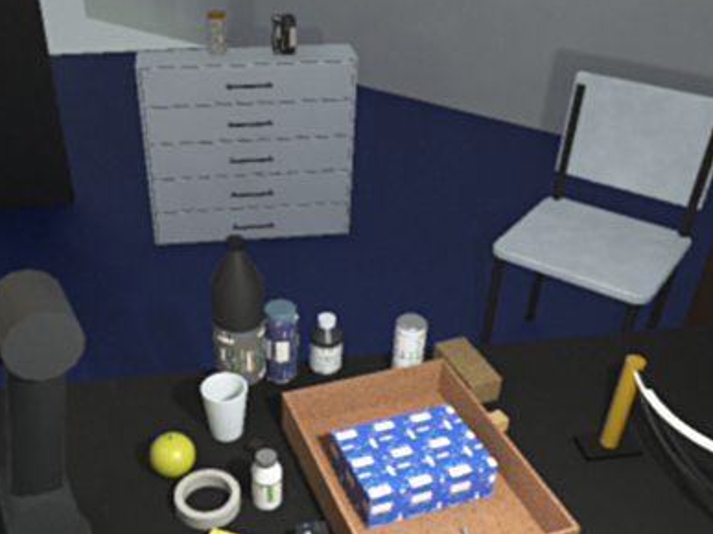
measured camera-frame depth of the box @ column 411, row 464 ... 1.17 m
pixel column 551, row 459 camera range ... 1.30 m
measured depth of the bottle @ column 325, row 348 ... 1.40 m
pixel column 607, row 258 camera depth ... 2.23 m
